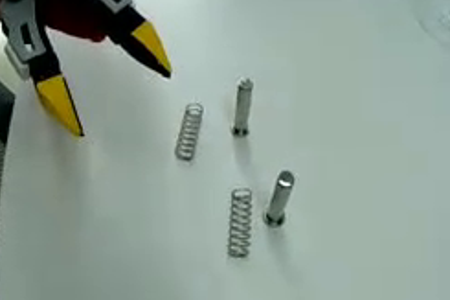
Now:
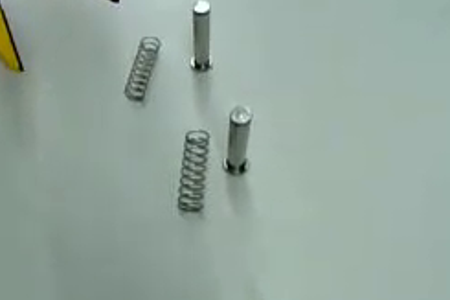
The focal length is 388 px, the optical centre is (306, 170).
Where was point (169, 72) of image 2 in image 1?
[212, 134]
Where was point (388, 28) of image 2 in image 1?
[397, 96]
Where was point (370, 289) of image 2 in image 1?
out of view
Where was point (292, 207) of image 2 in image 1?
[324, 254]
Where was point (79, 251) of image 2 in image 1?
[140, 290]
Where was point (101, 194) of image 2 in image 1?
[159, 242]
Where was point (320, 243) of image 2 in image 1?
[347, 284]
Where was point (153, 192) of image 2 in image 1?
[205, 241]
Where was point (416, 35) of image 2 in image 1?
[421, 101]
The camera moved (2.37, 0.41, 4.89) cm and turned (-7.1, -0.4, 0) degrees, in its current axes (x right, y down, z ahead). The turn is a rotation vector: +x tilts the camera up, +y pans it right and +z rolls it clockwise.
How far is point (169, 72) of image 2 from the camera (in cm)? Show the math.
Same point in image 1: (212, 134)
Lens distortion: too large to triangulate
Estimated depth: about 27.0 cm
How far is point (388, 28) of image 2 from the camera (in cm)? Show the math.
Same point in image 1: (397, 96)
Lens distortion: too large to triangulate
Estimated depth: about 34.0 cm
